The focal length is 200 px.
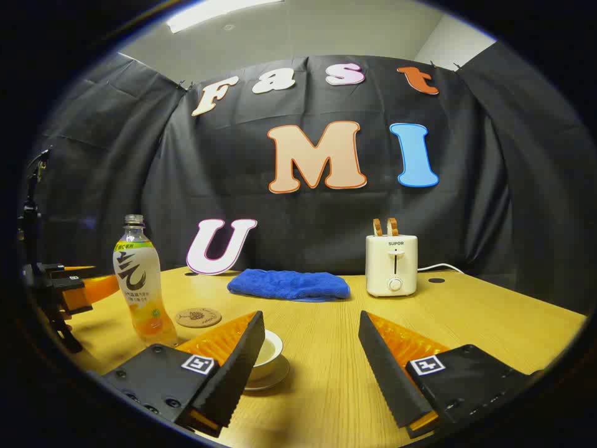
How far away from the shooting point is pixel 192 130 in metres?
0.912

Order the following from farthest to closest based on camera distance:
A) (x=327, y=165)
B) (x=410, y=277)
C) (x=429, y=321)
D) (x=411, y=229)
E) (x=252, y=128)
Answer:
(x=252, y=128) → (x=327, y=165) → (x=411, y=229) → (x=410, y=277) → (x=429, y=321)

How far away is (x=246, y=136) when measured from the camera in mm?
815

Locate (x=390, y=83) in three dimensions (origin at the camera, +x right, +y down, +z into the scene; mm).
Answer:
(457, -847, 714)

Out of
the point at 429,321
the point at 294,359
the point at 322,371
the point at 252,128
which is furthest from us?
the point at 252,128

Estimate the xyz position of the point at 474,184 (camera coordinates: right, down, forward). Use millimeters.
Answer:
(679, -185, 540)

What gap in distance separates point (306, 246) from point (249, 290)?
32.1 centimetres

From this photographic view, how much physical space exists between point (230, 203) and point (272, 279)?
1.438ft

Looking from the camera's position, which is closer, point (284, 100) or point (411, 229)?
point (411, 229)

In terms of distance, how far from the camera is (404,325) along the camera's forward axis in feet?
0.889

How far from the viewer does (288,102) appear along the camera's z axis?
0.815 m

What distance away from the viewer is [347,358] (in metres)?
0.205

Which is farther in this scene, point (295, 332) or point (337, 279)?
point (337, 279)

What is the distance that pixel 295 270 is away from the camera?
764 millimetres

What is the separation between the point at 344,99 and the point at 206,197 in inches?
32.10

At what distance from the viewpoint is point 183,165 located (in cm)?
88.3

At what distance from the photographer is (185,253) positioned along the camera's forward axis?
2.729 ft

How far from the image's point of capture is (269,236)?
2.547 feet

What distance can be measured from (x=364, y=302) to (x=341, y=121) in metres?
0.771

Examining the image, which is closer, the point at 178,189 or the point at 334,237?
the point at 334,237

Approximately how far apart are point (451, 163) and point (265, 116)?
0.852m

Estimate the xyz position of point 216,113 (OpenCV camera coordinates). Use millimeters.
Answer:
(-482, -706, 901)

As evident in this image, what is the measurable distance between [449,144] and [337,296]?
2.605 ft
